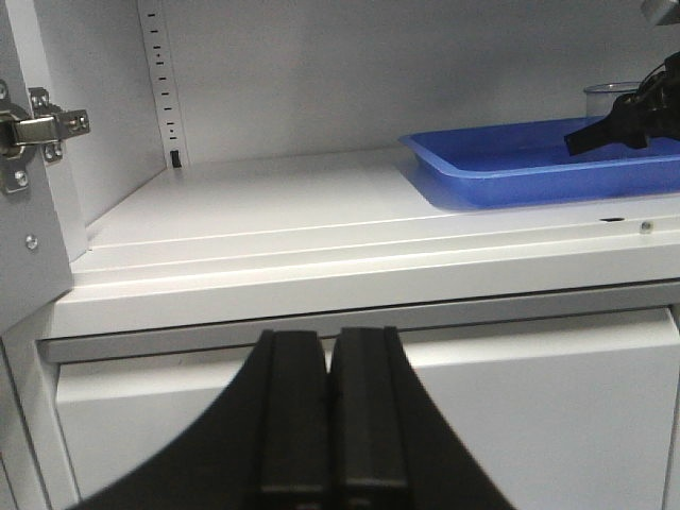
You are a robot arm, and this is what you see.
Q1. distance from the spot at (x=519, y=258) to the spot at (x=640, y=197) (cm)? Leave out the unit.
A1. 15.4

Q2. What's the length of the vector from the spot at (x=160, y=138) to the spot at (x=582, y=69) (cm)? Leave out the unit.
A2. 59.1

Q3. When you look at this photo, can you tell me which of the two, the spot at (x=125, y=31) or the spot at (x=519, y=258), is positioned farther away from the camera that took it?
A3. spot at (x=125, y=31)

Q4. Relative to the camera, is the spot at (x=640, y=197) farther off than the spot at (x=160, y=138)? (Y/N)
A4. N

